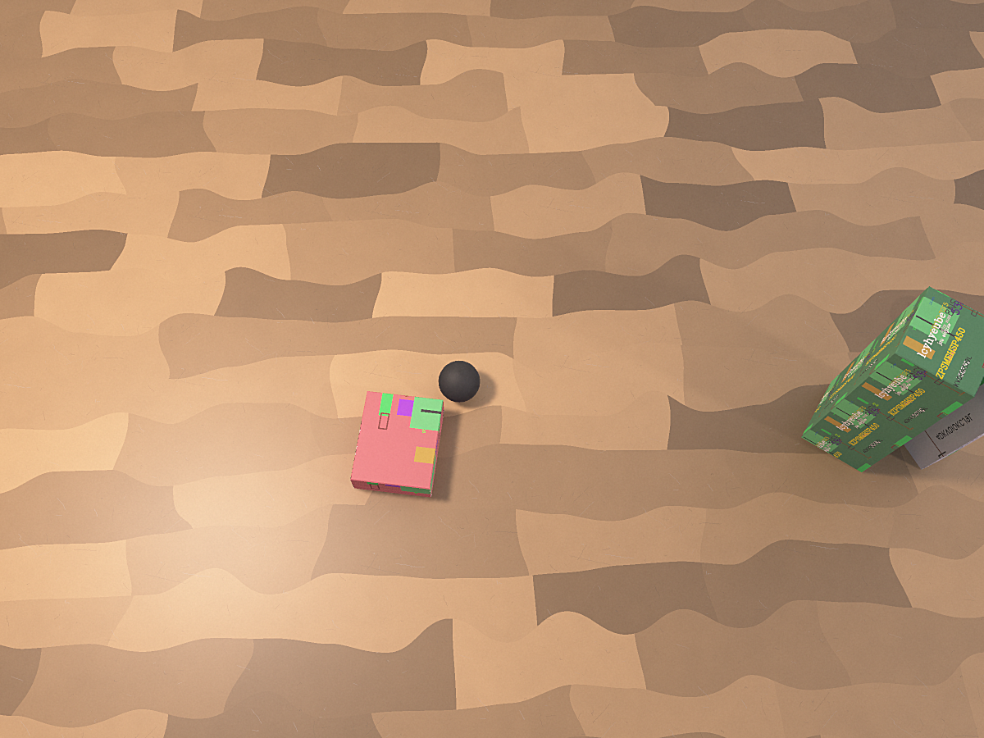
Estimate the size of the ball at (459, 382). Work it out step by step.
Physical size ≈ 3.8 cm
Endpoints: (459, 361), (459, 402)
Size in the image = 402 − 361 = 41 px
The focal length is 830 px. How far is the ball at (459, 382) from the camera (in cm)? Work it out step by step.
Depth = focal length × physical size ÷ size in the image = 830 × 3.8 ÷ 41 = 76.9 cm
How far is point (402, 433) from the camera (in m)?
0.76
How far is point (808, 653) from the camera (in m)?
0.72
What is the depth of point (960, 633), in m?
0.73
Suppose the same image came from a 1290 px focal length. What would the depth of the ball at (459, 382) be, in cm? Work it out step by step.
Depth = focal length × physical size ÷ size in the image = 1290 × 3.8 ÷ 41 = 119.6 cm
